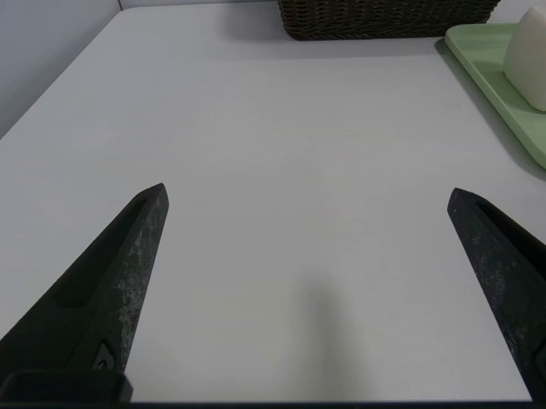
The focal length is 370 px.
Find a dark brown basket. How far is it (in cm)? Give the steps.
Position in the image: (316, 19)
Endpoints: (282, 19), (487, 19)
Size in pixels = 487 - 282 = 205 px
Actual size ~ 23.4 cm
Depth = focal length * actual size / size in pixels = 370 * 23.4 / 205 = 42.2 cm
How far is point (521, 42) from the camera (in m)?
0.315
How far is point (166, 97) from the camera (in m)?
0.349
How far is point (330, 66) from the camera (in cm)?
38.0
